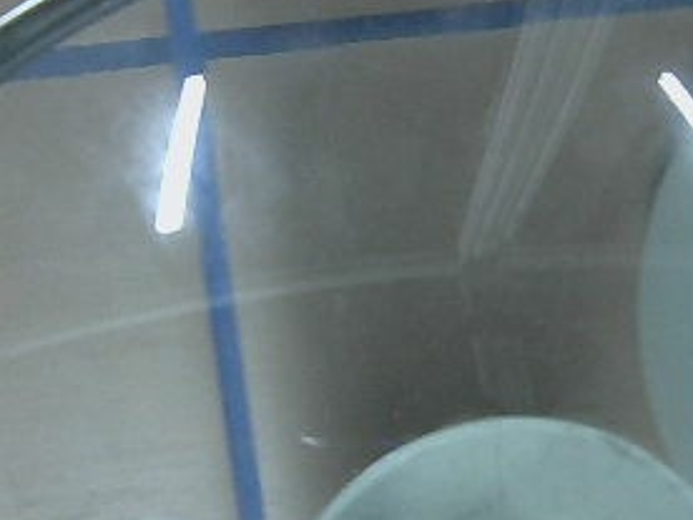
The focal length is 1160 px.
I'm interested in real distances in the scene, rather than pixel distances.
1. Next, the distance between the point at (382, 43) and the point at (556, 478).
26.8cm.
2. How far is it from the point at (510, 69) over to the point at (453, 478)?
25.1cm.
3. does the camera sit more than 30cm from the point at (453, 478)
True or false?
False.
4. Give the depth of the point at (510, 69) relative to the camera.
38.7cm.
5. Depth of the point at (171, 365) from the viewer?
43.3cm.
